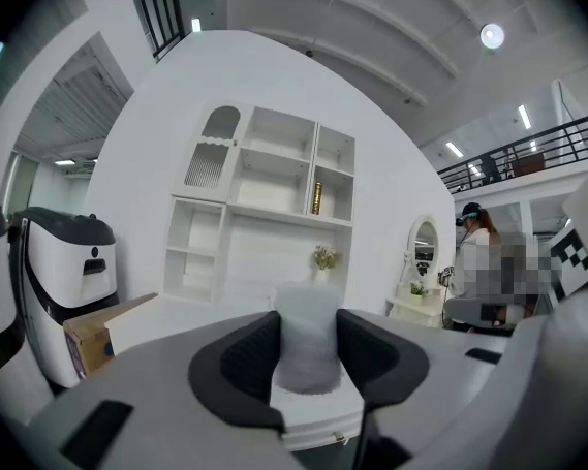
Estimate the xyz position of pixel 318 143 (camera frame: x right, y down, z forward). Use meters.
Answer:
(0.173, -0.677, 1.042)

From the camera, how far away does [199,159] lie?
2.322 ft

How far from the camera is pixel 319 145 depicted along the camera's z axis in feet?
3.494

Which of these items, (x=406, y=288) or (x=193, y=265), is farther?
(x=406, y=288)

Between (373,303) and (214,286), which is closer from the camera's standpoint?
(214,286)

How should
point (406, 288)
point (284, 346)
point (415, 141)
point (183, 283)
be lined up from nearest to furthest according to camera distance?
point (284, 346) → point (183, 283) → point (406, 288) → point (415, 141)

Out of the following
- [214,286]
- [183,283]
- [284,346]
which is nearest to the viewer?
[284,346]

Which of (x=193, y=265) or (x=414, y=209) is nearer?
(x=193, y=265)

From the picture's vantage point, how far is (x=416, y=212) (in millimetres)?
1330

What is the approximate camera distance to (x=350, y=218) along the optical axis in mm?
870

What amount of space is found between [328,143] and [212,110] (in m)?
0.786

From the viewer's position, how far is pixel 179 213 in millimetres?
734

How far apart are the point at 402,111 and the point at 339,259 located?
5.023m

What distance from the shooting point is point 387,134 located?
4.316 feet

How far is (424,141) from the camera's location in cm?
329.6

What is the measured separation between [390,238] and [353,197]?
641 millimetres

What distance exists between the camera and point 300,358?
9.6 cm

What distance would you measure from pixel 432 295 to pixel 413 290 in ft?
1.750

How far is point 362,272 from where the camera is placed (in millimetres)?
1137

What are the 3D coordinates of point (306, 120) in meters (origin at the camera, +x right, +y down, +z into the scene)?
(0.067, -0.723, 0.855)

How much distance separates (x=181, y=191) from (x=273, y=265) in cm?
67.4

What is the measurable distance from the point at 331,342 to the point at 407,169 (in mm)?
1873

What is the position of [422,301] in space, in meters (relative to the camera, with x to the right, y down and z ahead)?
(1.022, 0.537, 0.968)
